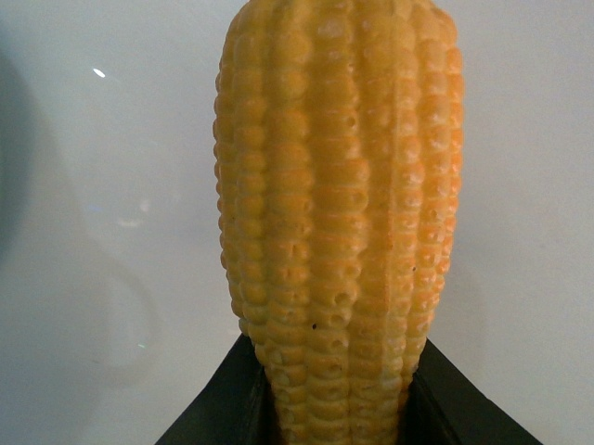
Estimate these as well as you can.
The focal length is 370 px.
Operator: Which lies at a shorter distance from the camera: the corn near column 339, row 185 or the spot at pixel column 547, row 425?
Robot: corn near column 339, row 185
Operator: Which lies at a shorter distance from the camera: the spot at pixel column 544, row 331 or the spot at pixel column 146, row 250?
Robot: spot at pixel column 544, row 331
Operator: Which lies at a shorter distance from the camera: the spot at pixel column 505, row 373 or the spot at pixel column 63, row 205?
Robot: spot at pixel column 505, row 373
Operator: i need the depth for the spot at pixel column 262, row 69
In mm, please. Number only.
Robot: 61
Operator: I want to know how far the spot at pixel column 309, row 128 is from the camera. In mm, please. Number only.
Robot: 60
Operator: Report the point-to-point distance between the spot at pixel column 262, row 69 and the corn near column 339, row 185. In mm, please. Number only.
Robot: 23
